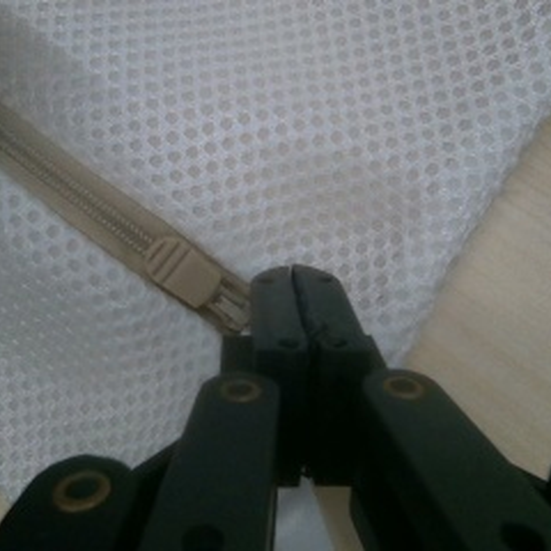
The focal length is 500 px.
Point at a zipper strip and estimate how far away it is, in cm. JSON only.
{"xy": [125, 228], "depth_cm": 11.5}
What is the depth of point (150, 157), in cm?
11.5
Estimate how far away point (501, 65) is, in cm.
10.6
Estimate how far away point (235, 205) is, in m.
0.112
